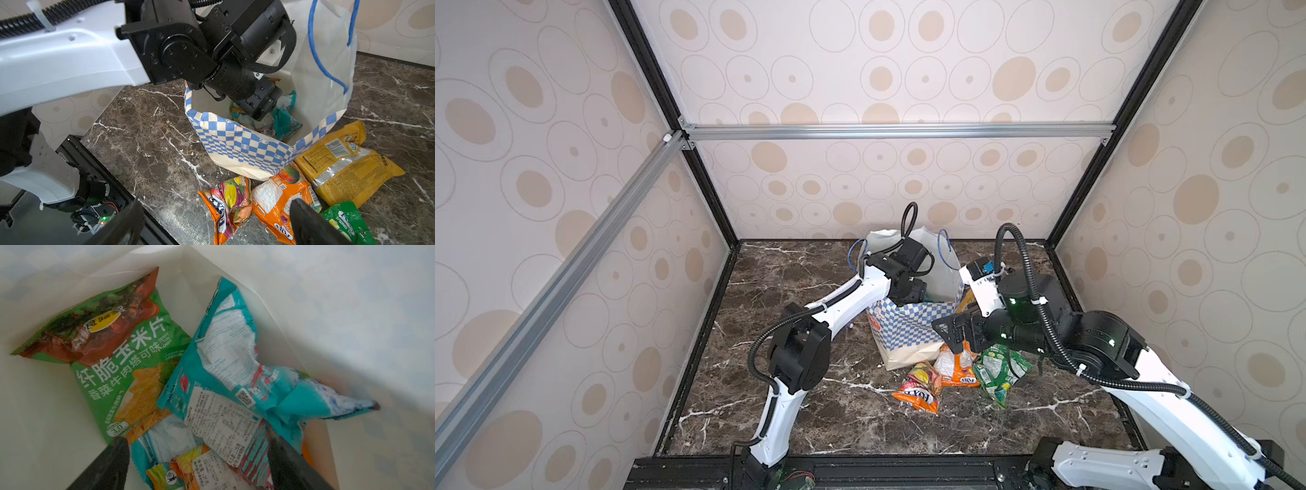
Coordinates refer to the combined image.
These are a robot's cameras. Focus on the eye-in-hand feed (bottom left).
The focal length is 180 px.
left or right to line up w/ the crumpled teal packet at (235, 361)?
right

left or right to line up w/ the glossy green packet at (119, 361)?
left

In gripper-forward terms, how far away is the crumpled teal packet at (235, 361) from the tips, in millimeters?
51

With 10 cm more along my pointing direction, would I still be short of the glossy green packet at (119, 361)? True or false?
False

